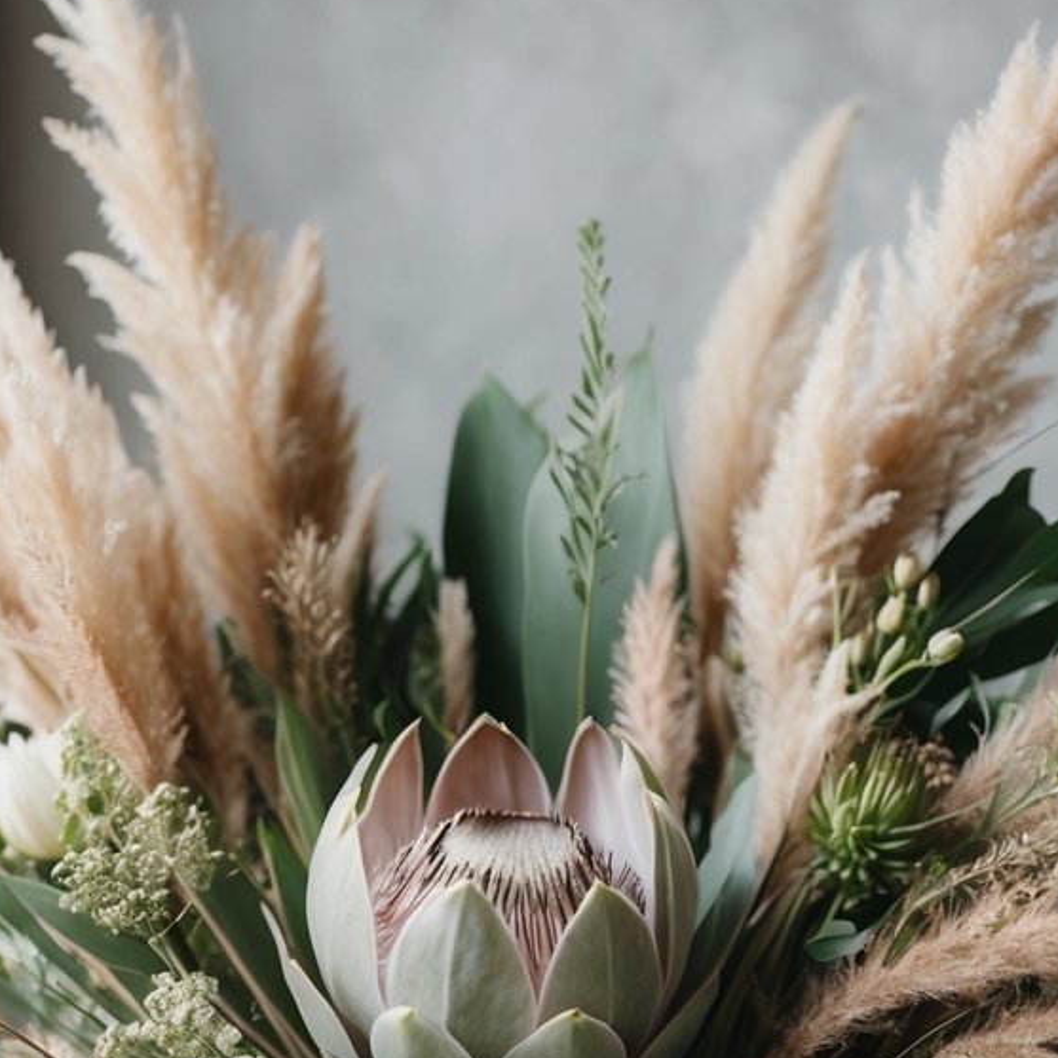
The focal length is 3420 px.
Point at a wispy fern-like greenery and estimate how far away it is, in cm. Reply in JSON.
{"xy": [589, 426], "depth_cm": 120.3}
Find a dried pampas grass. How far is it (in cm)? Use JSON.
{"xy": [933, 348], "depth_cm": 111.7}
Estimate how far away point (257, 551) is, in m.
1.17
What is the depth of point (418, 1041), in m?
1.01
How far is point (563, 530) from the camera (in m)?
1.18
